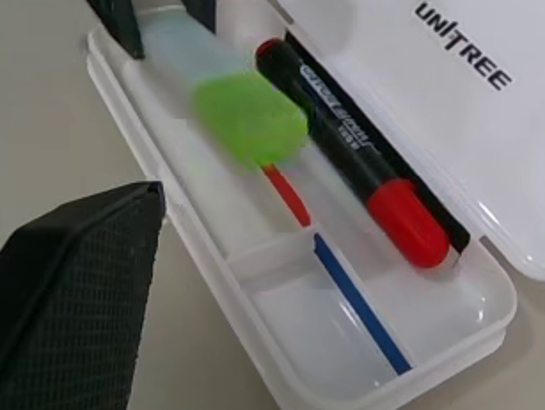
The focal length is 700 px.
What's the camera's distance to the point at x=519, y=309?
1. 249 mm 2. 176 mm
-> 1. 249 mm
How far does the point at x=380, y=277 lie from the point of view of this shot?
1. 252 mm 2. 120 mm
-> 1. 252 mm
So is the point at x=382, y=256 further from the camera than 140 mm, would you say?
1. No 2. Yes
-> 2. Yes
What's the distance from my viewpoint to the point at x=4, y=208?
1. 261 mm 2. 58 mm 3. 123 mm
-> 1. 261 mm
Say how much deeper the point at x=444, y=181 sits than the point at x=428, y=373.
1. 46 mm 2. 71 mm 3. 20 mm 4. 30 mm
-> 1. 46 mm
How far from the camera would you say the point at x=515, y=323 is?
1. 131 mm 2. 71 mm 3. 244 mm
-> 3. 244 mm
Find the distance between the point at x=382, y=256 and the point at x=519, y=309.
1. 53 mm 2. 275 mm 3. 159 mm 4. 91 mm
-> 1. 53 mm
